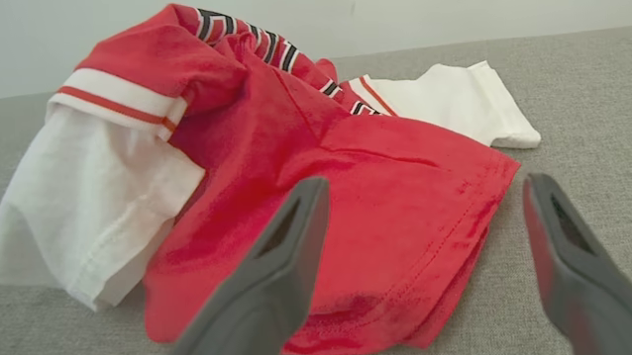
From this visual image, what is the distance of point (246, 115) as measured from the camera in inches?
9.78

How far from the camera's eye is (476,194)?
0.717 ft

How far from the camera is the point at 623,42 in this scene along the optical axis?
1.212 feet

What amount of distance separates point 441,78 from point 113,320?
10.33 inches

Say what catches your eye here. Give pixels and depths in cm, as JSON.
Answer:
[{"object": "garment", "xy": [391, 220], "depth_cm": 22.1}]

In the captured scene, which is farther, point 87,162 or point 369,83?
point 369,83

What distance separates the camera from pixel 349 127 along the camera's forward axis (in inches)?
10.99

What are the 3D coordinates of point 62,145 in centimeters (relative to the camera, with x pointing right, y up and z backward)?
(-10.5, 1.4, -23.9)

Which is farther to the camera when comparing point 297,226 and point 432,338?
point 432,338

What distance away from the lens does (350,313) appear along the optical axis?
20.0cm

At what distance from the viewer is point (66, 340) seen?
0.895ft

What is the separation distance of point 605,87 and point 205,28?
0.854ft

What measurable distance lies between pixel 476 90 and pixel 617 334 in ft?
0.965

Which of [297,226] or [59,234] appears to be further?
[59,234]

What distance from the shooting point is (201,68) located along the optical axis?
23.8 cm

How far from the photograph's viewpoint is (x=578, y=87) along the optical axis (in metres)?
0.316

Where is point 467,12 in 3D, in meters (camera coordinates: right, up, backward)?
(0.193, 0.217, -0.603)

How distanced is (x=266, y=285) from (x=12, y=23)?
0.863 meters
